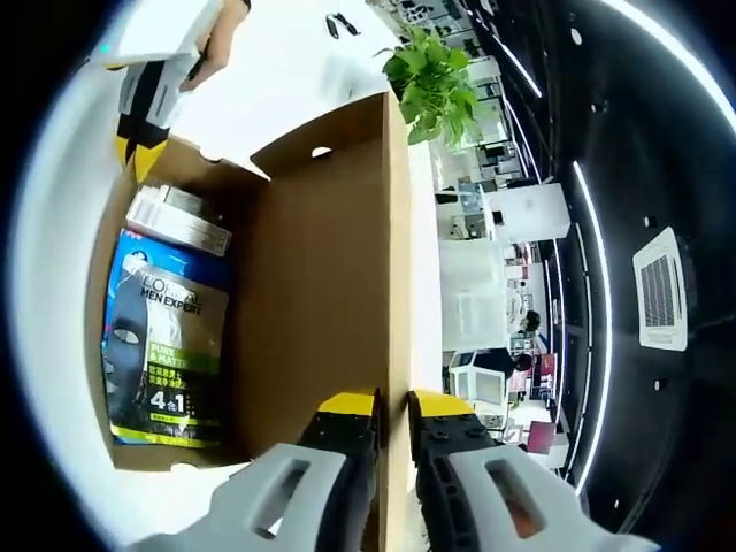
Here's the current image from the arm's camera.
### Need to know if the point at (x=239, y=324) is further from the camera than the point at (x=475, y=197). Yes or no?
No.

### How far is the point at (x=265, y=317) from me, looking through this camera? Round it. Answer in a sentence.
The point at (x=265, y=317) is at a depth of 19 cm.

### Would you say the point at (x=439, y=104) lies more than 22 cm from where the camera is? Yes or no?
Yes.

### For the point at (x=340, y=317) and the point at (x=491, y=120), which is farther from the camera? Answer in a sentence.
Of the point at (x=340, y=317) and the point at (x=491, y=120), the one farther from the camera is the point at (x=491, y=120).

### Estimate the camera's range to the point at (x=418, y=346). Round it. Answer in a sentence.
The estimated depth of the point at (x=418, y=346) from the camera is 71 cm.

